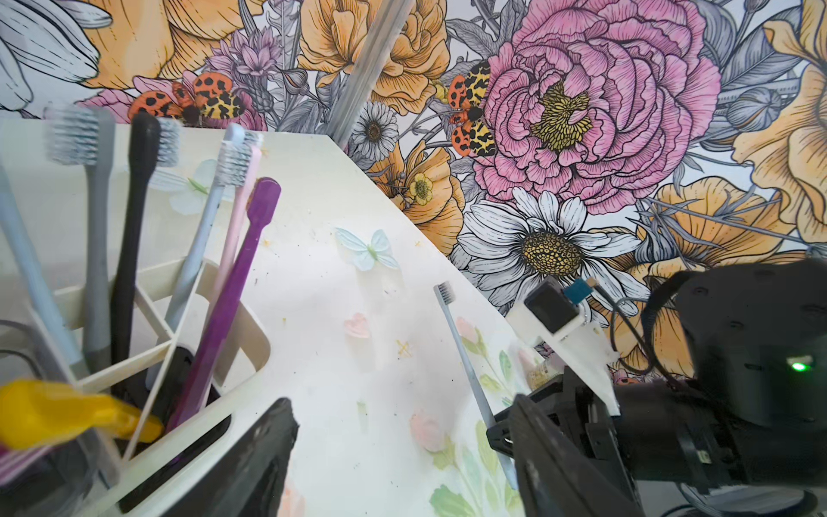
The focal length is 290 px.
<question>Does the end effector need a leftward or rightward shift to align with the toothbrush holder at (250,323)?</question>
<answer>Left</answer>
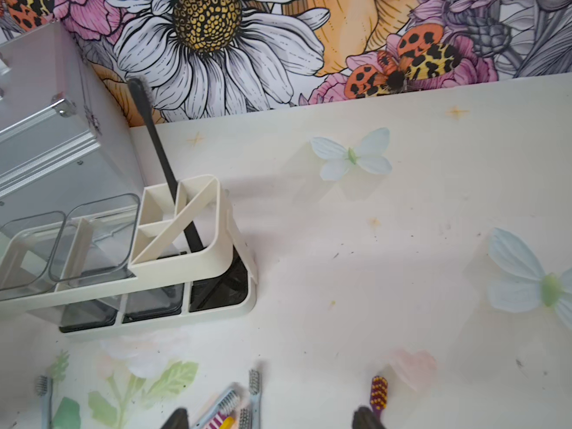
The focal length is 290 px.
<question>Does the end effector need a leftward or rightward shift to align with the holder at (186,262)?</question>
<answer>Left</answer>
